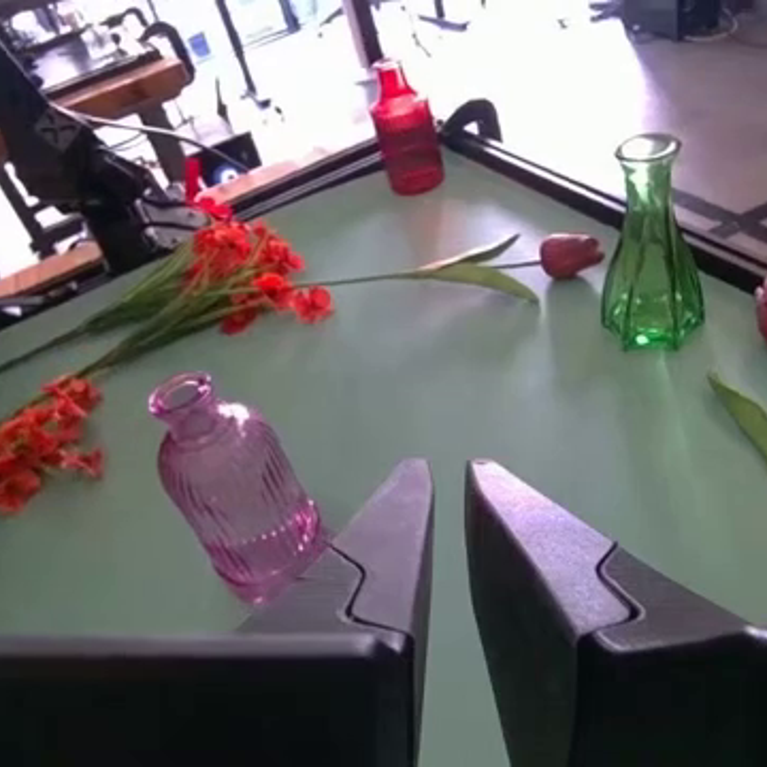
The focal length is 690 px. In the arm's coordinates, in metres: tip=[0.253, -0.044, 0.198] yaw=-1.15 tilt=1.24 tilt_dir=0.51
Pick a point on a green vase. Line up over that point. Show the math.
Green vase: at (650, 290)
Going straight down, the gripper lands: below the image
Error right in the image: about 0.108 m
Error up in the image: about 0.291 m
Image right, in the arm's axes = (cos(yaw), sin(yaw)) = (cos(-1.15), sin(-1.15)) = (0.408, -0.913)
Image up, in the arm's axes = (-sin(yaw), cos(yaw)) = (0.913, 0.408)
Move = error right * image right + error up * image up = 0.108 * (0.408, -0.913) + 0.291 * (0.913, 0.408) = (0.310, 0.020) m
New position = tip + move = (0.253, -0.044) + (0.310, 0.020) = (0.563, -0.024) m
Length of the move = sqrt(0.310^2 + 0.020^2) = 0.311 m
Lined up to begin with (within 0.02 m)? 0.311 >= 0.02, so no
